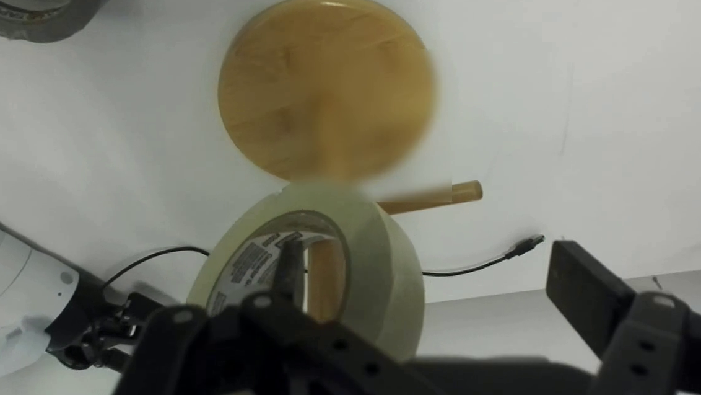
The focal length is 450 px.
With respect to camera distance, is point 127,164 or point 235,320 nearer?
point 235,320

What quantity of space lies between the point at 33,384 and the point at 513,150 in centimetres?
66.5

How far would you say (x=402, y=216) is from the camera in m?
0.447

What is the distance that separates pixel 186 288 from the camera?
512mm

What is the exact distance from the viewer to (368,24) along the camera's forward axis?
0.294 meters

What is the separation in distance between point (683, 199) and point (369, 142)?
322mm

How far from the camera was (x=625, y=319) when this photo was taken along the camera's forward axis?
102 millimetres

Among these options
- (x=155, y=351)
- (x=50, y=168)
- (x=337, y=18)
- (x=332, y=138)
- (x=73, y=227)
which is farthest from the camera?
(x=73, y=227)

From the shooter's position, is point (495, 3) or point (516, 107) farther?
point (516, 107)

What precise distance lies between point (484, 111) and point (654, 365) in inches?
11.68

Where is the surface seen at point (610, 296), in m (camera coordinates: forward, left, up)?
(0.127, -0.071, -0.027)

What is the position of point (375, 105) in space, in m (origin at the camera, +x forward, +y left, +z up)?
(0.336, -0.018, 0.068)

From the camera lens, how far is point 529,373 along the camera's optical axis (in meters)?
0.093

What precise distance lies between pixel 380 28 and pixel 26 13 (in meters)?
0.210

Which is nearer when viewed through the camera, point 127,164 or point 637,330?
point 637,330

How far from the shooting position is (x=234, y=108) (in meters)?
0.334

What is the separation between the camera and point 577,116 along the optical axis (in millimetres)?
370

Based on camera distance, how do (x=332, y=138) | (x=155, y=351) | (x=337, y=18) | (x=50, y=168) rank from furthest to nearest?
(x=50, y=168), (x=332, y=138), (x=337, y=18), (x=155, y=351)

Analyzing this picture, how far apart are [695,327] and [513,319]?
1.585 ft

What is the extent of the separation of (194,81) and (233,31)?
5.2cm

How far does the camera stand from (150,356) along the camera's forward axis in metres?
0.093

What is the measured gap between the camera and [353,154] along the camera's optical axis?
0.367 meters

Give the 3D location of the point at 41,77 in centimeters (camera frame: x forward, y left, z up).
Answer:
(32.5, 22.6, 8.7)
